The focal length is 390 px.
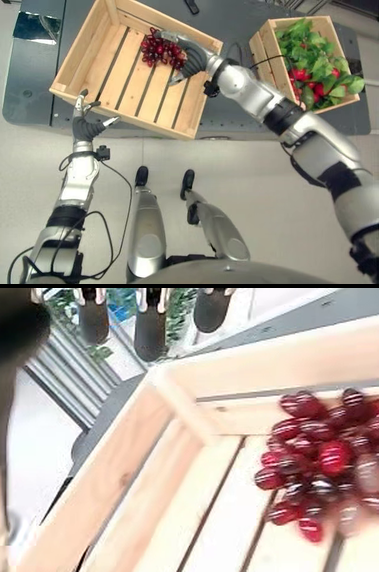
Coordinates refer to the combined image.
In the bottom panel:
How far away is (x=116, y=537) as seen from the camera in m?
0.373

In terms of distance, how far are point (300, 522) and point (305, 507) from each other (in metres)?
0.012

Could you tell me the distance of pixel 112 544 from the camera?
37.0 cm

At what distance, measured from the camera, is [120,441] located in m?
0.394

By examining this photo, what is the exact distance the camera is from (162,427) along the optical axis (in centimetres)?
43.2

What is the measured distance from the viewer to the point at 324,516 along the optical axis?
30.3 cm

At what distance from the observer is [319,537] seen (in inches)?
11.66

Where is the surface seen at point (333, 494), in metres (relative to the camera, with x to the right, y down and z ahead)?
(0.094, 0.044, 0.300)

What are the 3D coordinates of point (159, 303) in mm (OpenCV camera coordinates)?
(-13, -54, 168)

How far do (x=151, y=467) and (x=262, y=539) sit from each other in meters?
0.130

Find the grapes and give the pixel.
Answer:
(367,462)

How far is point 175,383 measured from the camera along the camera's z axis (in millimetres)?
430

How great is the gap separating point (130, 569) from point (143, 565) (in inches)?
0.50

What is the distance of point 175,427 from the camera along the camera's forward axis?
432 millimetres
